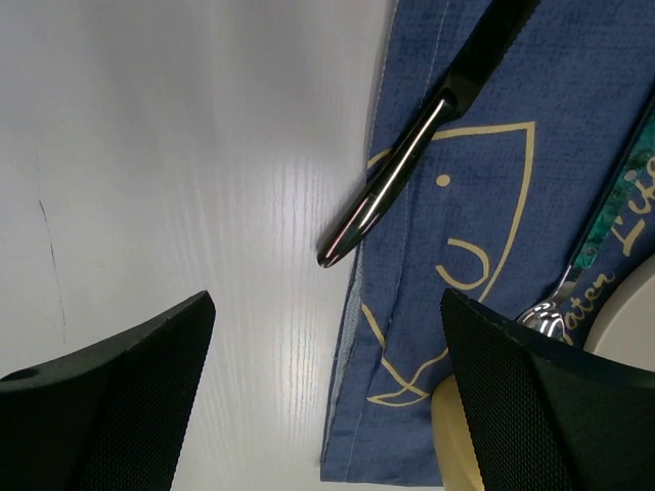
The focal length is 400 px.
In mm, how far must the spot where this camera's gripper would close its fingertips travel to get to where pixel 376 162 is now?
81

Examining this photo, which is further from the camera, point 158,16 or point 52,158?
point 52,158

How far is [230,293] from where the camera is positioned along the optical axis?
23.5 centimetres

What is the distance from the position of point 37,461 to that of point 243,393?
23.1 centimetres

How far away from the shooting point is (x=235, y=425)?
301mm

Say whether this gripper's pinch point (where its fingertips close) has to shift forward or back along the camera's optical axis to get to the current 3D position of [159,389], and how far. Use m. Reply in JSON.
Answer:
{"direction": "back", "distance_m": 0.049}

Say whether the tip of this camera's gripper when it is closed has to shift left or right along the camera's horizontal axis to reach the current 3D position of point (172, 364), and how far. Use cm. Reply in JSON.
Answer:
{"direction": "left", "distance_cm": 4.2}

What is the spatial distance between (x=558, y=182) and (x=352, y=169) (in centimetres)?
11.1

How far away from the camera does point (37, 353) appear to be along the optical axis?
0.246 m

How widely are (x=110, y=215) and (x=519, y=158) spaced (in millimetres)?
211

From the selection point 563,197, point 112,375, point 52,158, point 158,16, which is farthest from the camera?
point 563,197

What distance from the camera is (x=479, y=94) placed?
0.184 metres

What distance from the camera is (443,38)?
17.0 centimetres

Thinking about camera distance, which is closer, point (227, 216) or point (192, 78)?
point (192, 78)

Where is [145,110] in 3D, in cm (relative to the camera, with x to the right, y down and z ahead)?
(-8.3, -6.2, 17.8)

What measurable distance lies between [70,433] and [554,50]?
21.5 cm

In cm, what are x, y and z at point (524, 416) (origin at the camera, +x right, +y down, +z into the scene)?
(4.2, 3.6, 8.6)

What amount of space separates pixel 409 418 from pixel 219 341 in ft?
0.500

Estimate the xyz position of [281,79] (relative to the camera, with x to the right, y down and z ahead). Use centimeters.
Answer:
(-2.2, -7.5, 17.6)

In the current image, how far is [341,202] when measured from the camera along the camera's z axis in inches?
8.26

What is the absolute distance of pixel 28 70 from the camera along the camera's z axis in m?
0.165

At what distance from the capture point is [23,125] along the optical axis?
0.176 m

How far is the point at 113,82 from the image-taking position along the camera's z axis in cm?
17.0

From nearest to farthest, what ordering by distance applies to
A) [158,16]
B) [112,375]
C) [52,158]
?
1. [112,375]
2. [158,16]
3. [52,158]

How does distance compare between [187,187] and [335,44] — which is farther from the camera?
[187,187]

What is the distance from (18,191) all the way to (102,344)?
14.9 cm

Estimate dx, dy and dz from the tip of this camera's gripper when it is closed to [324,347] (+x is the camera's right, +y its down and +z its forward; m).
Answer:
(-0.002, 0.048, 0.116)
